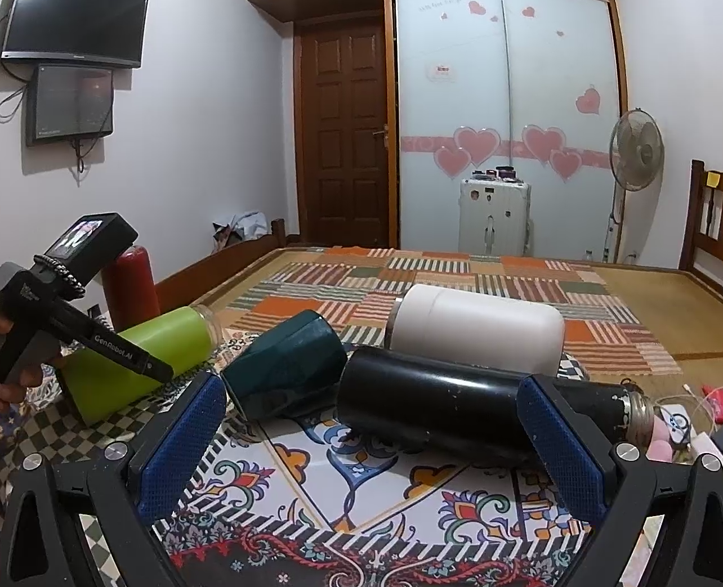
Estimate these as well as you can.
Please report the distance between the lens and the surface at (112,169). Round it.
Answer:
1.1 meters
how far away is the surface at (177,256) from the camera in this shot
Round it.
Answer:
1.6 meters
The surface at (651,187) is how far from the camera? Round it.
Answer:
1.4 meters
Compute the depth of the surface at (186,72) in camera coordinates. Round it.
Answer:
1.4 meters
Give me the depth of the surface at (454,47). Round it.
Answer:
1.7 meters
Estimate the true distance between the surface at (177,256) and the surface at (354,13). Round it.
Answer:
2.4 meters
1 meter: is the surface at (354,13) farther than that from the camera? Return a boolean.
Answer:
true
